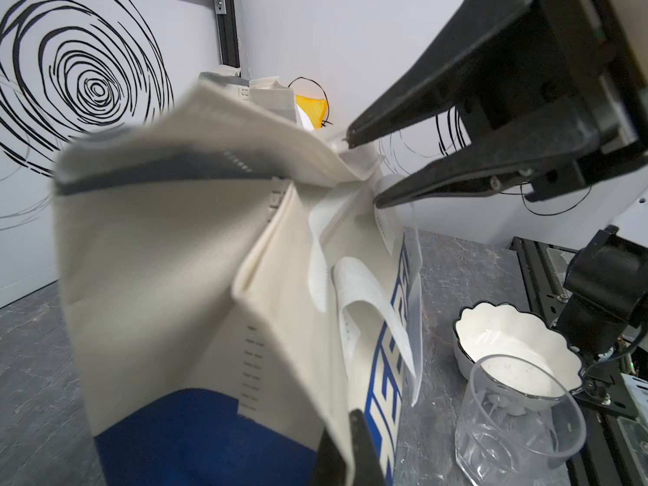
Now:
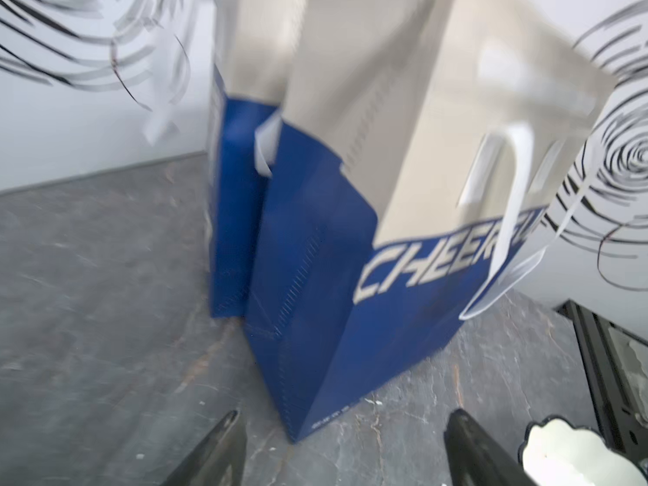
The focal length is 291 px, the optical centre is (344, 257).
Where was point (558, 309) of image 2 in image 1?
[507, 246]
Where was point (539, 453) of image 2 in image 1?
[478, 330]
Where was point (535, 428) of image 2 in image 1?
[466, 310]
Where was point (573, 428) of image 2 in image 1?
[495, 306]
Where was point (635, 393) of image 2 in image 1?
[560, 284]
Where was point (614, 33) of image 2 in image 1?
hidden
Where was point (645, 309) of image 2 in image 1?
[568, 226]
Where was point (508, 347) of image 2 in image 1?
[461, 277]
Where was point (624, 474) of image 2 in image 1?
[532, 324]
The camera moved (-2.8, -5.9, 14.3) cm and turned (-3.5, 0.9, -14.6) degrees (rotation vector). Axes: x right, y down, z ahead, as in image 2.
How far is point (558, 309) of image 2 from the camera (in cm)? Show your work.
In image 1: (507, 246)
Lens distortion: small
With the camera's turn undone = (507, 246) rotated by (3.5, -0.9, 14.6) degrees = (501, 269)
Disparity in x = 501 - 558 = -57 px
Pixels from centre = 501 - 344 = 157 px
Depth = (focal length * move right - pixels from centre * move ahead) / disparity = (291 * (-2.8) - 157 * 14.3) / (-57) = (-814.8 - 2245.1) / (-57) = -3059.9 / (-57) = 53.7 cm
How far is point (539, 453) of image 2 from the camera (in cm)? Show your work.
In image 1: (478, 330)
Lens distortion: small, but non-square pixels can throw off triangulation
Depth: about 25.4 cm
